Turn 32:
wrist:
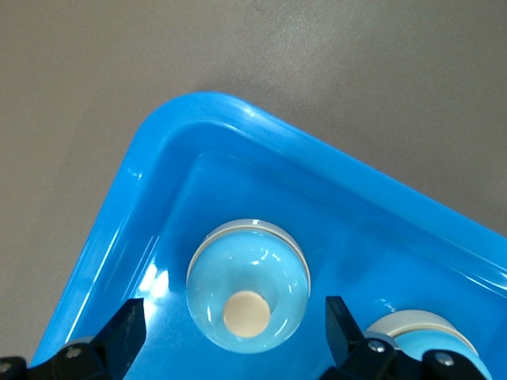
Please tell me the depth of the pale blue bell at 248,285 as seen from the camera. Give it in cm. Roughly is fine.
14

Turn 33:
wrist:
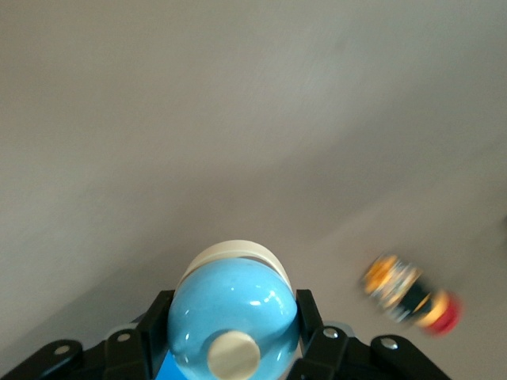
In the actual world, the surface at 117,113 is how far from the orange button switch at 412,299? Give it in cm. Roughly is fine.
29

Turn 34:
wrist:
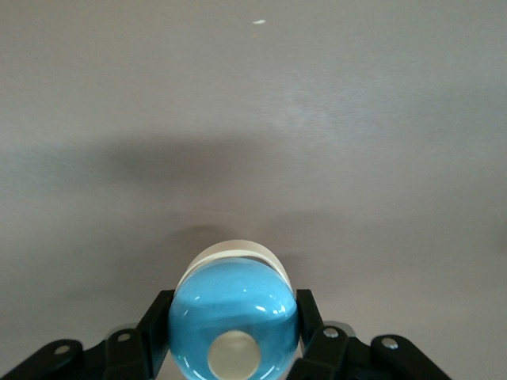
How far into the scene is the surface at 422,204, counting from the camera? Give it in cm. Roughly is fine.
21

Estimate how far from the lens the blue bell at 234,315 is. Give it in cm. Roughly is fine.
12

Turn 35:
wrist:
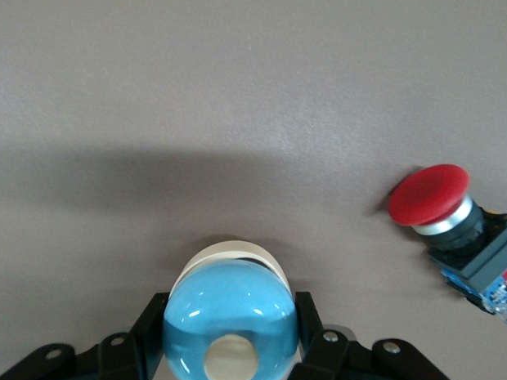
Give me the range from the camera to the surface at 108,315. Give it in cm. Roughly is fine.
17

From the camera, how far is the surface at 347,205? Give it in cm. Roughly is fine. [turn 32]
16

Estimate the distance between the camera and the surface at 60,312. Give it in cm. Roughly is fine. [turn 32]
14

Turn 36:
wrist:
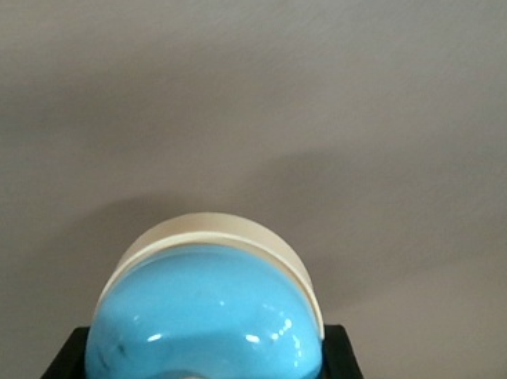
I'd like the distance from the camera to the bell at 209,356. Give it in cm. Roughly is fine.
12

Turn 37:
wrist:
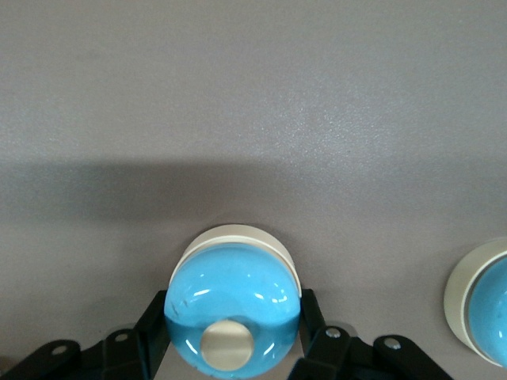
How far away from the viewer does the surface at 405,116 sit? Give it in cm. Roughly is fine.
15

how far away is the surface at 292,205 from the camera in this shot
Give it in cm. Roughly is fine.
15

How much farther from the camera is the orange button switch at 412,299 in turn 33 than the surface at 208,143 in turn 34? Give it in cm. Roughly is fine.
6

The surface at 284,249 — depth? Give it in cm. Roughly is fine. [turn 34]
21

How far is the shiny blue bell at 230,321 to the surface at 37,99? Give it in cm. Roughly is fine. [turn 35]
14

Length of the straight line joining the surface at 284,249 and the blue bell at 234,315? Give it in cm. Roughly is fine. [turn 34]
10

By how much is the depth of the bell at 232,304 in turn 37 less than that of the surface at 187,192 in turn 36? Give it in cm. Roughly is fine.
9

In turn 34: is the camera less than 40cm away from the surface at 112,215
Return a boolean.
True

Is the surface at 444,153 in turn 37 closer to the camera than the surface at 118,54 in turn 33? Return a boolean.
True

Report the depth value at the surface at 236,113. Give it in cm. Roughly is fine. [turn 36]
20

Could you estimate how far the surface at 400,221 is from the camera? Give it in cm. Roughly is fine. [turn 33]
28

